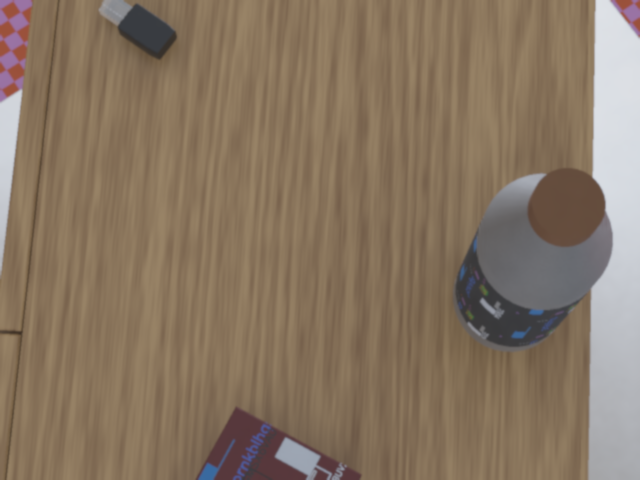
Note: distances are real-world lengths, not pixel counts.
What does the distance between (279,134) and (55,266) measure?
138 millimetres

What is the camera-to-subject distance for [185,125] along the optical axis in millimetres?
800

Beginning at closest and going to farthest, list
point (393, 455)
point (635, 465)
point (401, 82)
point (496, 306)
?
point (496, 306) < point (393, 455) < point (401, 82) < point (635, 465)

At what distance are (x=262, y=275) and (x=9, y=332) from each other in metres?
0.135

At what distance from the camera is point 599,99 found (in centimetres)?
138.1

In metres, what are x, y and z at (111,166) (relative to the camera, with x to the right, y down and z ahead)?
(-0.111, -0.039, 0.794)

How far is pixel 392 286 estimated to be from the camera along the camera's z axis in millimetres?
779

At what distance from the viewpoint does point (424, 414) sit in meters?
0.763

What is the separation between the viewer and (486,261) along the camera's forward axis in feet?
2.144

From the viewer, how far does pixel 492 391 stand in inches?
30.17

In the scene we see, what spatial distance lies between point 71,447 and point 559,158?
298 millimetres

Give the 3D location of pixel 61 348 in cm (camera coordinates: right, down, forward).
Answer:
(-13.3, 5.6, 76.9)

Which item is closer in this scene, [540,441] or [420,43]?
[540,441]

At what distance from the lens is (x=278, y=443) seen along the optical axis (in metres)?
0.731

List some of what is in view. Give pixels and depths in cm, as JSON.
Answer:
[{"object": "bottle", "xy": [533, 259], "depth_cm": 62.9}]

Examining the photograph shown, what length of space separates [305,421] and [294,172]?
0.133 meters

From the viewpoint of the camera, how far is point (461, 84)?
807 millimetres

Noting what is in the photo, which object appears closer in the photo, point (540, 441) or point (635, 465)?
point (540, 441)
